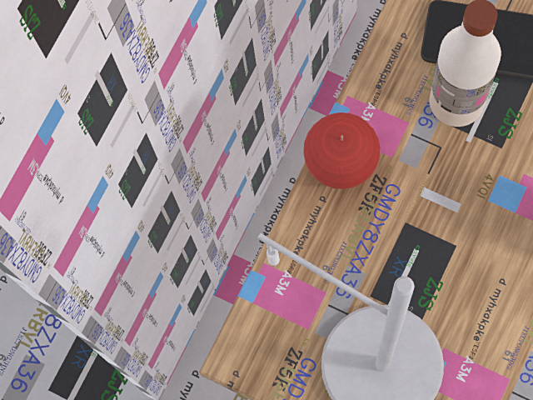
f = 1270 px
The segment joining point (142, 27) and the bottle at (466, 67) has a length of 1.0 ft.
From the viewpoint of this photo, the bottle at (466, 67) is 4.0 ft away.
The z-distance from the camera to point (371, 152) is 4.3 ft.
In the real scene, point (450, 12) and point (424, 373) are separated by 1.3 ft, point to point.
